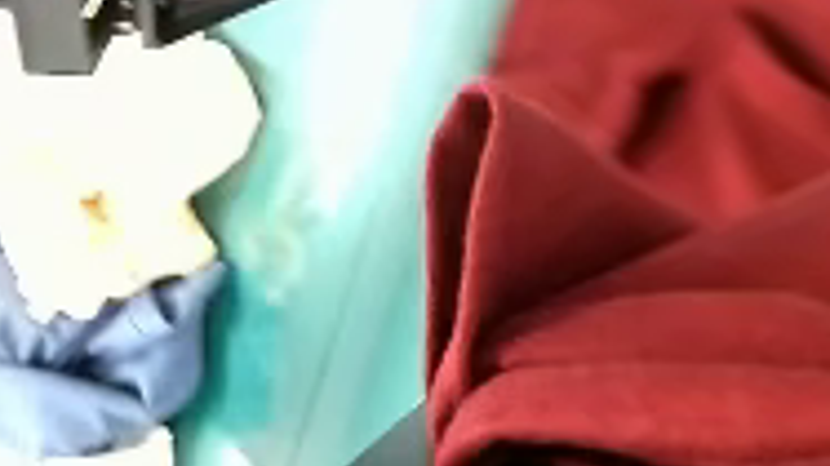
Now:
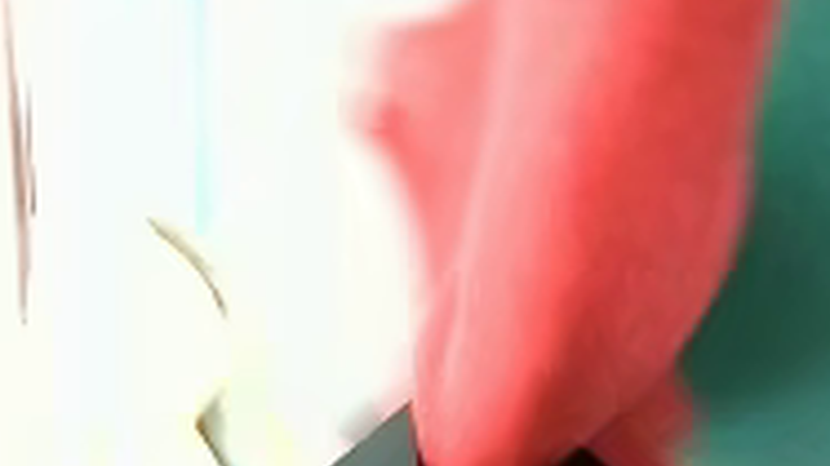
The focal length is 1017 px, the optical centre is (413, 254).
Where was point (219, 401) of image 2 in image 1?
[236, 198]
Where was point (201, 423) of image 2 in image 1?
[206, 217]
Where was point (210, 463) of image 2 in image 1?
[204, 257]
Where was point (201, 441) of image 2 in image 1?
[199, 235]
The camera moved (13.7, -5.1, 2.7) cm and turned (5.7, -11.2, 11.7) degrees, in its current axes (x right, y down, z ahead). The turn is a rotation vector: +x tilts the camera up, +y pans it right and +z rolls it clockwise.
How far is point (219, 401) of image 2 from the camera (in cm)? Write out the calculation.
Match in image 1: (236, 198)
Lens distortion: small
Without the rotation = (236, 198) rotated by (-5.7, 11.2, -11.7) degrees = (438, 315)
Parallax in x = 438 - 219 = 219 px
Pixels from centre = 438 - 413 = 25 px
Depth = (focal length × move right - pixels from centre × move ahead) / parallax = (1017 × 13.7 - 25 × 2.7) / 219 = (13932.9 - 67.5) / 219 = 13865.4 / 219 = 63.3 cm
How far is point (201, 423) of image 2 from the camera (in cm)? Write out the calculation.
Match in image 1: (206, 217)
Lens distortion: small
Without the rotation = (206, 217) rotated by (-5.7, 11.2, -11.7) degrees = (413, 340)
Parallax in x = 413 - 201 = 212 px
Pixels from centre = 413 - 413 = 0 px
Depth = (focal length × move right - pixels from centre × move ahead) / parallax = (1017 × 13.7 - 0 × 2.7) / 212 = (13932.9 - 0) / 212 = 13932.9 / 212 = 65.7 cm
